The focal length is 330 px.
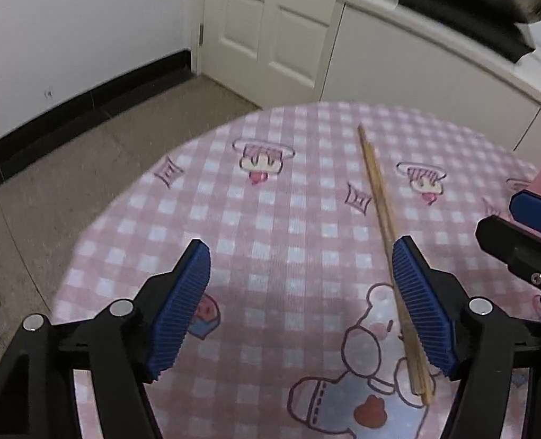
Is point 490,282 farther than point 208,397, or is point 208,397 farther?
point 490,282

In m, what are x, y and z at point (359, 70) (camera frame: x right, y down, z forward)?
(0.157, -0.262, 0.522)

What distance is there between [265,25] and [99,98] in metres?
0.83

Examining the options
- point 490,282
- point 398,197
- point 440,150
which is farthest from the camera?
point 440,150

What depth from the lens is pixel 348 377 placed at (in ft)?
0.57

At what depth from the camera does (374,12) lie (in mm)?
432

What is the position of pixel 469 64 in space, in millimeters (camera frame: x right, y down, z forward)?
(301, -225, 389)

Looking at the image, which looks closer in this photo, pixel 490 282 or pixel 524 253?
pixel 524 253

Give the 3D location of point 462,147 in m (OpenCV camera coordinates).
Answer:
(0.216, -0.074, 0.317)

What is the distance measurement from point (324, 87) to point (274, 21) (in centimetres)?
72.9

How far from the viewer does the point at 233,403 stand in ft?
0.52

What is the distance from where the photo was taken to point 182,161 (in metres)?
0.26

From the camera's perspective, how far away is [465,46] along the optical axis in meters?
0.38

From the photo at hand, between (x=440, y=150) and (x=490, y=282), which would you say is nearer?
(x=490, y=282)

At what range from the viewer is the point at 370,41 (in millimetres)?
473

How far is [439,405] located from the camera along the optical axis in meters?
0.16

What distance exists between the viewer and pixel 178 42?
56.71 inches

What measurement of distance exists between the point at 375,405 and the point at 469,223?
17.8 centimetres

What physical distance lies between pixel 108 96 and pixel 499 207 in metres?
1.55

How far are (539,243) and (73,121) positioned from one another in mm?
1597

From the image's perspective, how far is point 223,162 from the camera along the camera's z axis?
264 millimetres

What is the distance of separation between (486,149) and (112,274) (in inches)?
15.67

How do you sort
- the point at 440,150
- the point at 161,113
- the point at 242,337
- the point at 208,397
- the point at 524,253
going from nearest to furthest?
the point at 524,253 → the point at 208,397 → the point at 242,337 → the point at 440,150 → the point at 161,113
